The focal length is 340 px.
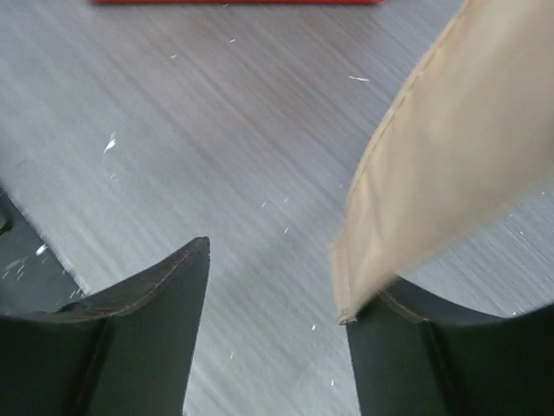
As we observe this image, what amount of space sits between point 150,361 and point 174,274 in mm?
26

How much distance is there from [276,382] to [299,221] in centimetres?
14.8

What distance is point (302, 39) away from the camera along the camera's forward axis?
41.4 cm

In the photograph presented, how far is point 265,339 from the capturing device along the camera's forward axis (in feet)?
0.989

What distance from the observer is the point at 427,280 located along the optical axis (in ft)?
1.112

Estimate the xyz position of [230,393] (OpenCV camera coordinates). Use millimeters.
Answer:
(-40, 157, 285)

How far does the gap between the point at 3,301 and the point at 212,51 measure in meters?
0.321

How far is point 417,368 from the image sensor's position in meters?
0.067

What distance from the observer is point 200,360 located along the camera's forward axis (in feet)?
0.949

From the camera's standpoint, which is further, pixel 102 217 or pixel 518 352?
pixel 102 217

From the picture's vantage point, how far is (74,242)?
0.306 m

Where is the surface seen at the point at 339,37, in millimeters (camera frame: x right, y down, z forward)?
(77, -213, 423)

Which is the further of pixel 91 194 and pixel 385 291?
pixel 91 194

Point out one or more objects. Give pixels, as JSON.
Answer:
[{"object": "tan strap", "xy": [433, 165]}]

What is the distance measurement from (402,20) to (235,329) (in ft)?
1.437

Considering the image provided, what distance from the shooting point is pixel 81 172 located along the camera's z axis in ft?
1.072

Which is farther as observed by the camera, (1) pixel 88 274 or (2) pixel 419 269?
(2) pixel 419 269

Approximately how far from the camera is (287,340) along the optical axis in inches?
11.96
